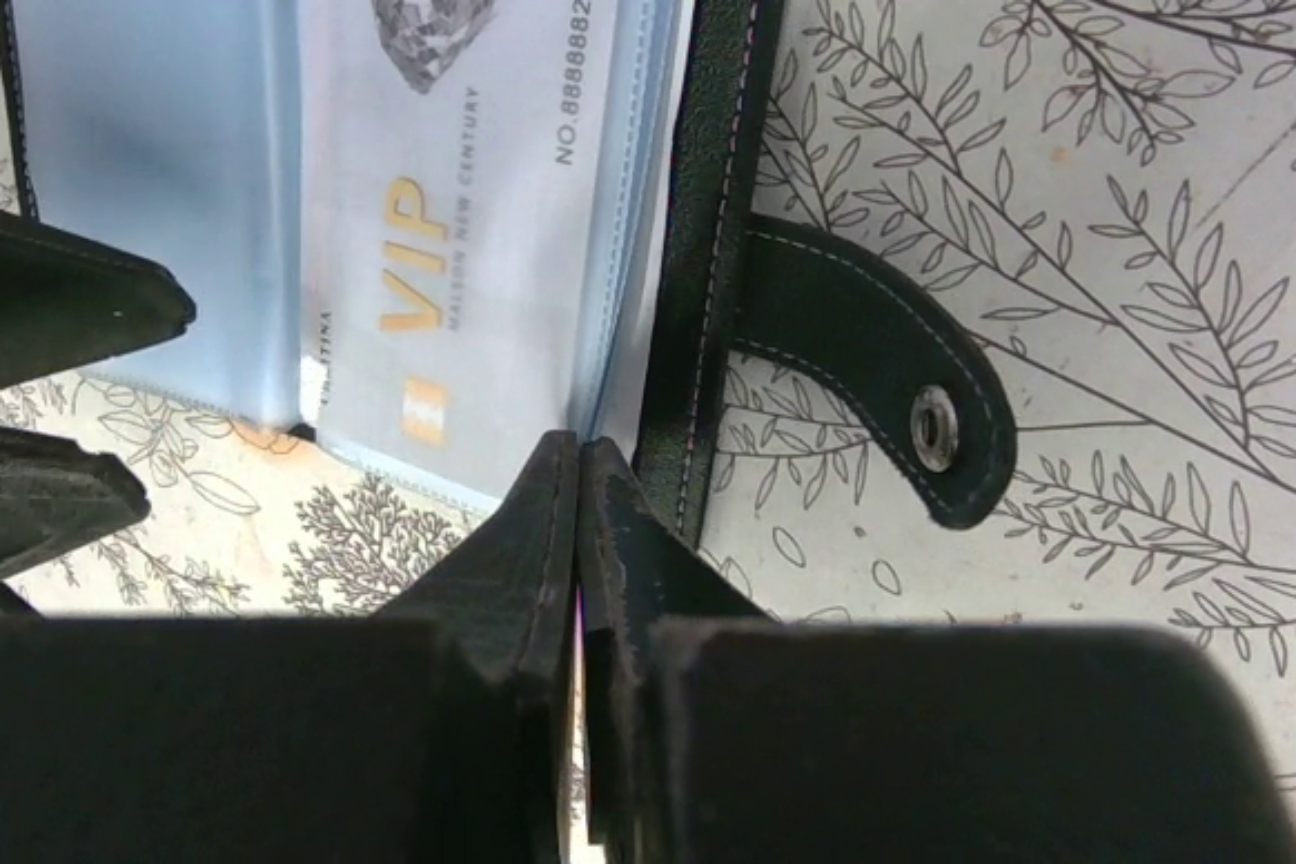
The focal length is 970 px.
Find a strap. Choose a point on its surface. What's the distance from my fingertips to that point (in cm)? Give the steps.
Where the fingertips would meet: pixel (580, 459), depth: about 14.9 cm
Strap: pixel (842, 319), depth: about 13.7 cm
Forward = object depth - fingertip depth = 13.7 - 14.9 = -1.2 cm
Right of the fingertips: about 3.7 cm
Down from the fingertips: about -2.1 cm
Straight-line distance = sqrt(forward^2 + right^2 + down^2) = sqrt((-1.2)^2 + 3.7^2 + (-2.1)^2) = 4.4 cm
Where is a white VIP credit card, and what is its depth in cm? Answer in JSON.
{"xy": [455, 30], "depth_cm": 14.1}
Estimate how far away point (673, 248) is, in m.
0.140
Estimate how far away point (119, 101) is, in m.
0.183
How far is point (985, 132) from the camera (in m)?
0.124
